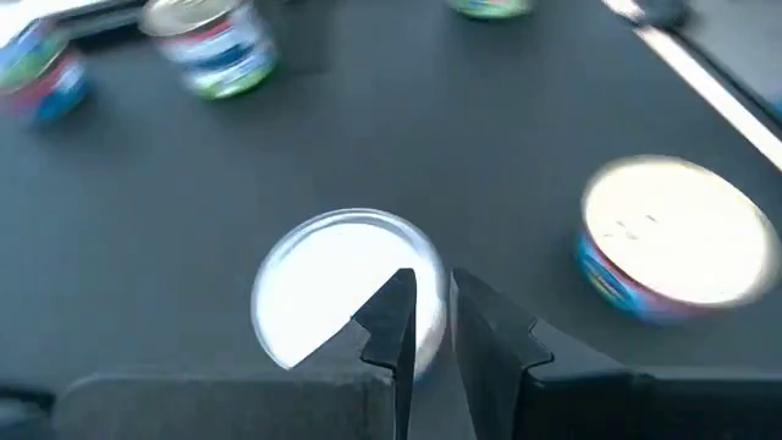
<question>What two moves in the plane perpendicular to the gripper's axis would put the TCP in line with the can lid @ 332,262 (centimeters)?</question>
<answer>Aligning the claw with the can lid @ 332,262 in gripper coordinates takes 3.9 centimeters to the left and 2.6 centimeters down.</answer>
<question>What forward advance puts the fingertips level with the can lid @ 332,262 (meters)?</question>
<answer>0.074 meters along the approach axis.</answer>
